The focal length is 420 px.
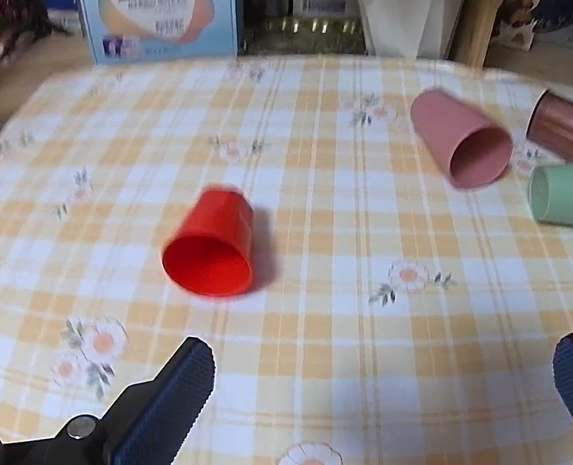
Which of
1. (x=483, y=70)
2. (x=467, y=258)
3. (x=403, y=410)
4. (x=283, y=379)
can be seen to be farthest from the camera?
(x=483, y=70)

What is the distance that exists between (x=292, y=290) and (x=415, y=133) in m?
0.243

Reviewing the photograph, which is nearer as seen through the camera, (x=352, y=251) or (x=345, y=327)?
(x=345, y=327)

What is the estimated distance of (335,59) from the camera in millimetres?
564

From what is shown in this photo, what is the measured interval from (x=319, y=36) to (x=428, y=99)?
367mm

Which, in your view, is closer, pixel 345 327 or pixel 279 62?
pixel 345 327

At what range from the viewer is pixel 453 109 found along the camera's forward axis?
1.210 feet

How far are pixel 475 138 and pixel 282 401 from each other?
12.35 inches

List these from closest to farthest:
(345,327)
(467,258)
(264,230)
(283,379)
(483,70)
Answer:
(283,379) < (345,327) < (467,258) < (264,230) < (483,70)

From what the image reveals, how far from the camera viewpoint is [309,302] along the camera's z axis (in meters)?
0.311

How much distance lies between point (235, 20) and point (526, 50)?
55.8 centimetres

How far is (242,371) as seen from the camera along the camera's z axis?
277mm

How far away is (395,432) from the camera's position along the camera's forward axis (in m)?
0.241

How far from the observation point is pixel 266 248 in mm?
348

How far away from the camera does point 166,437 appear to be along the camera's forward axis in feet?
0.286

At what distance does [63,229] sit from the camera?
1.225 ft

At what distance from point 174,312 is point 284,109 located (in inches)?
11.02

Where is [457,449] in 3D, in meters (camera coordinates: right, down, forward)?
(0.102, 0.141, 0.228)

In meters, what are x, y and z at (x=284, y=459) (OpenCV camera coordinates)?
(-0.008, 0.140, 0.236)

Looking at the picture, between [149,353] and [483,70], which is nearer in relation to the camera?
[149,353]

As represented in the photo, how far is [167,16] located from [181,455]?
61.6 centimetres

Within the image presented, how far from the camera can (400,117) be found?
18.36 inches

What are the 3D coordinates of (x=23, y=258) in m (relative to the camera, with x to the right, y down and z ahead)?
(-0.259, 0.026, 0.352)
